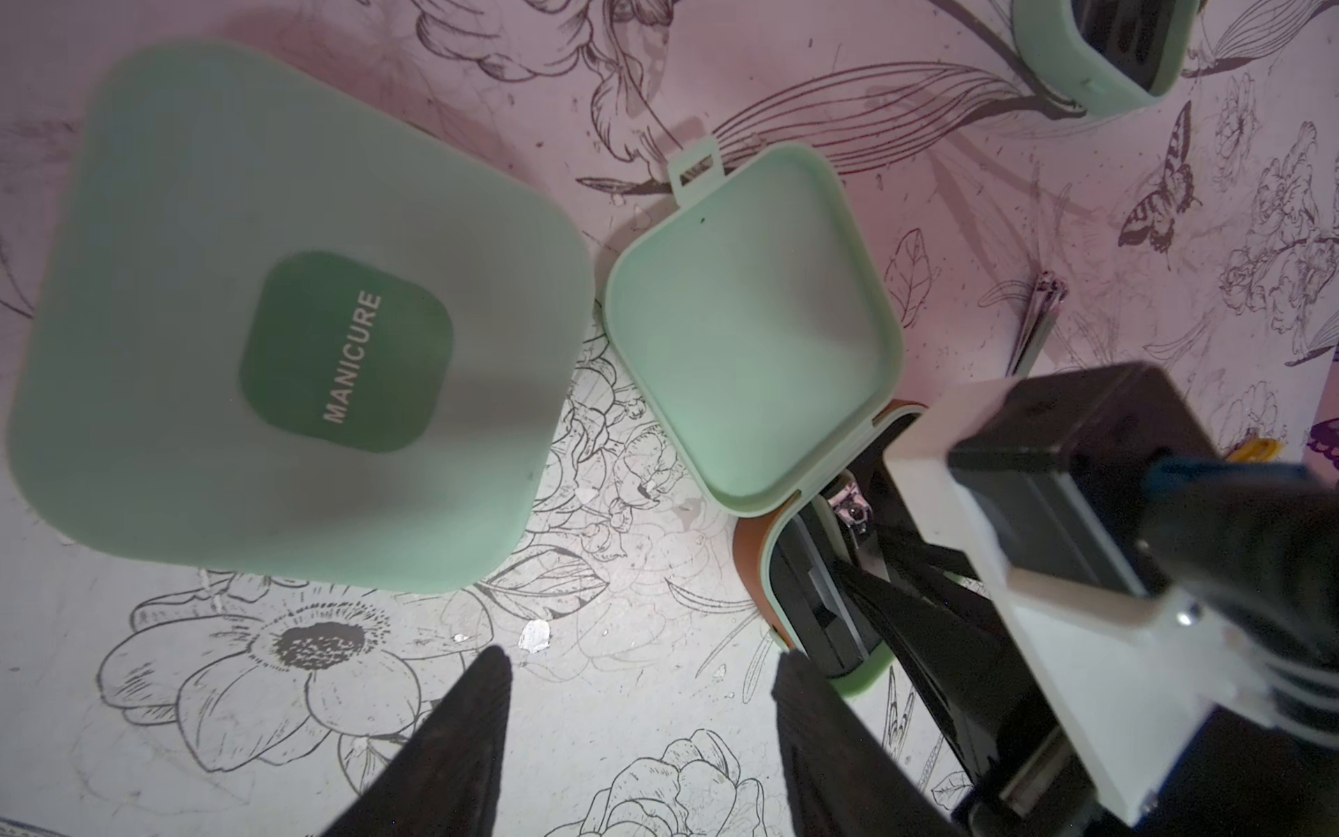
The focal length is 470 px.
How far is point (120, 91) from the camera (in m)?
0.090
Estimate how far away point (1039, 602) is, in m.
0.097
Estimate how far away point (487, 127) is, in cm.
13.8
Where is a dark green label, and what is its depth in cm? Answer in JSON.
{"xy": [346, 356], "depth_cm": 11.2}
